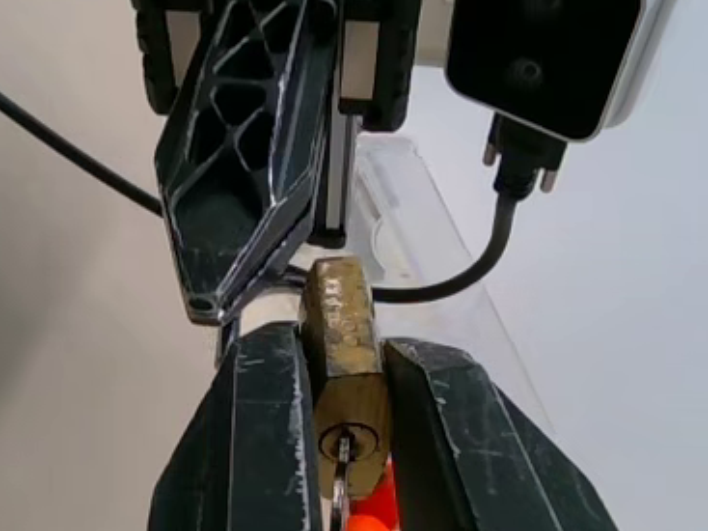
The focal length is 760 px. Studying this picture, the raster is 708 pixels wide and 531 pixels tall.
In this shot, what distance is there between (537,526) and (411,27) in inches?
4.67

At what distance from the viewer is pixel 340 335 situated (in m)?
0.098

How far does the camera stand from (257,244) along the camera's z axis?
0.370 ft

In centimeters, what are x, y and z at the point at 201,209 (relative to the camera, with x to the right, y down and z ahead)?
(-2.3, -0.8, 11.5)

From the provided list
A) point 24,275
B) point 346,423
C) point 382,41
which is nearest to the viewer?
point 346,423

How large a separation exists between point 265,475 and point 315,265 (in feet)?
0.174

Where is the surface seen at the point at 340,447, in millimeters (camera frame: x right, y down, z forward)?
(-2, 23, 95)

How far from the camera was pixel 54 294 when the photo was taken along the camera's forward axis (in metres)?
0.289

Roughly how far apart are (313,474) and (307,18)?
3.95 inches

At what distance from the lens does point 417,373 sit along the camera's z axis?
83mm

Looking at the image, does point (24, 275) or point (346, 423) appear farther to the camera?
point (24, 275)

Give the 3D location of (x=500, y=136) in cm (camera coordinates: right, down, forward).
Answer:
(3.6, -3.2, 19.6)

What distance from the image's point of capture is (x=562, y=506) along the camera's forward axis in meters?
0.066

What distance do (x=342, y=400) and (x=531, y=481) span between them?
30 mm

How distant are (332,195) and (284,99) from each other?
2.72 inches

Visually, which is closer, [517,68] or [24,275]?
[517,68]

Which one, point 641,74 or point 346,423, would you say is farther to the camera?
point 641,74

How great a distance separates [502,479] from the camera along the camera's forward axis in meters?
0.067

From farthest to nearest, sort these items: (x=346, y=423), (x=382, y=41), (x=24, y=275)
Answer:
(x=24, y=275), (x=382, y=41), (x=346, y=423)

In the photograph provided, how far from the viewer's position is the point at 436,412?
7.4cm

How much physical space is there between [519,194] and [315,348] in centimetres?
12.5

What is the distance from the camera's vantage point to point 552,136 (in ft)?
0.614

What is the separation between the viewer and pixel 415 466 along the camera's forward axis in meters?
0.078
